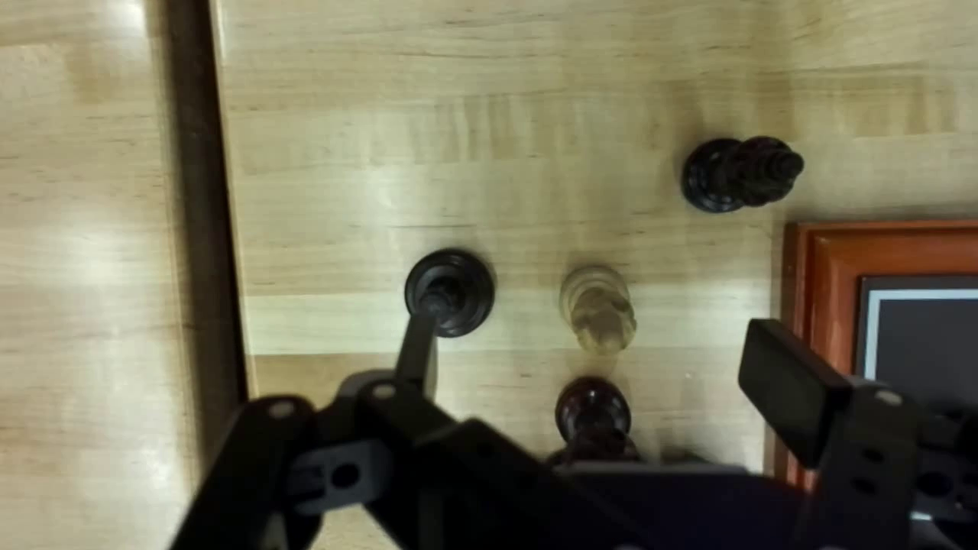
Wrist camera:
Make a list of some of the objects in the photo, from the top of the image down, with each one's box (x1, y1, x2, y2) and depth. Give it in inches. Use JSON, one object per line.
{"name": "black chess piece", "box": [681, 136, 804, 213], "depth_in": 7.5}
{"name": "wooden framed chessboard", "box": [773, 221, 978, 487], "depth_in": 7.7}
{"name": "black chess piece", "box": [404, 249, 494, 338], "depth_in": 8.6}
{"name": "beige chess piece", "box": [560, 267, 636, 355], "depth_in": 7.1}
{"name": "black chess piece", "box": [547, 377, 641, 466], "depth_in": 8.6}

